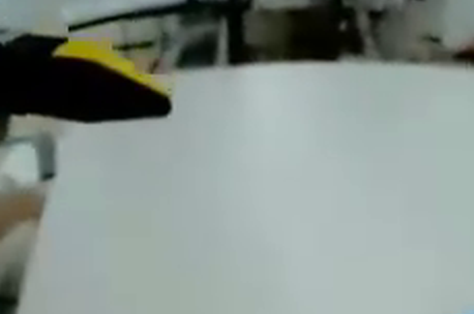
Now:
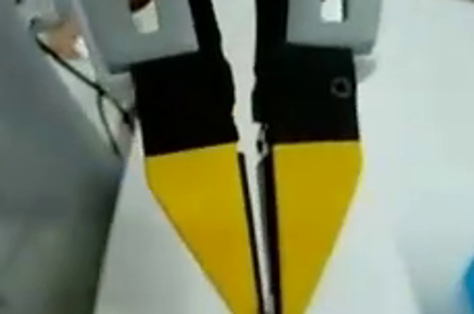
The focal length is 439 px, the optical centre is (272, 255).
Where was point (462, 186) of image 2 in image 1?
[367, 302]
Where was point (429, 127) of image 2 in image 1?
[329, 233]
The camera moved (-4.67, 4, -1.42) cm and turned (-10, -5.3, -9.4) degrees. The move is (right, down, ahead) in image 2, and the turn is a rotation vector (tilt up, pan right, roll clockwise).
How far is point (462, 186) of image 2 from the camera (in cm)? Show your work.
In image 1: (367, 302)
Lens distortion: too large to triangulate
Estimated depth ≈ 27.1 cm
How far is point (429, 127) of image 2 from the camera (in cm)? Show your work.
In image 1: (329, 233)
Lens distortion: too large to triangulate
Estimated depth ≈ 31.6 cm
